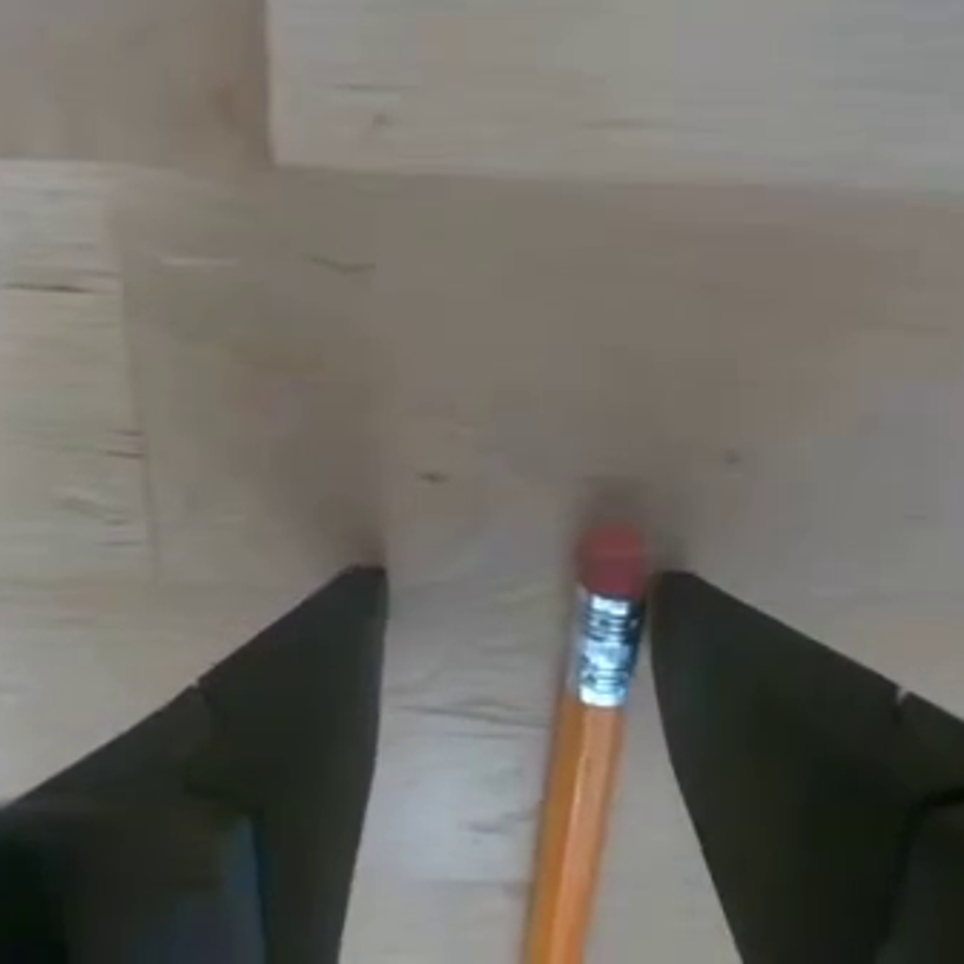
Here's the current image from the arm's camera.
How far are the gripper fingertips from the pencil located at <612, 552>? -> 15 mm
